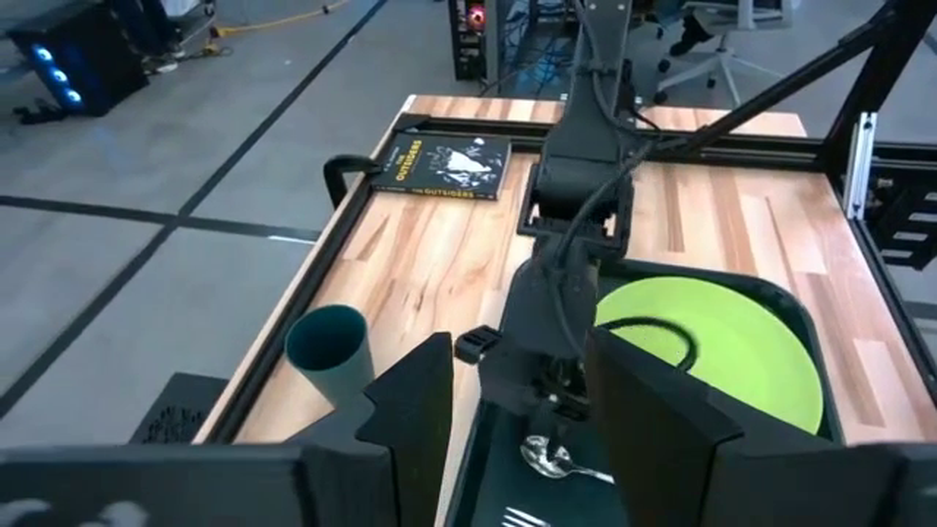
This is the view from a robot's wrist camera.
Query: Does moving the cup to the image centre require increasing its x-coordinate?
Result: yes
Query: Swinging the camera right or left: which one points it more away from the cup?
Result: right
